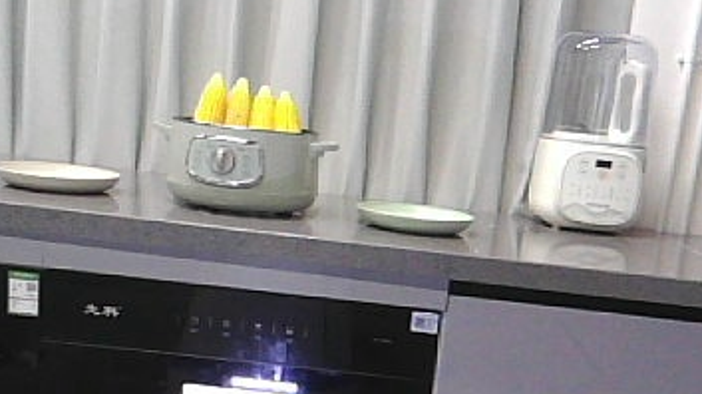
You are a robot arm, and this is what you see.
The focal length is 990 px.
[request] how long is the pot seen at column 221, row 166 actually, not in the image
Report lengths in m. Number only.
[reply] 0.23
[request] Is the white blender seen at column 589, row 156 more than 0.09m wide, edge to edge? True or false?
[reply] true
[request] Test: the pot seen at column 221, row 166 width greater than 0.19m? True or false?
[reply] false
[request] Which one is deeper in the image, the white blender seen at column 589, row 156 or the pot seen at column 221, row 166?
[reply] white blender
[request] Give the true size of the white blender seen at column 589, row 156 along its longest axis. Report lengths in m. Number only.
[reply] 0.36
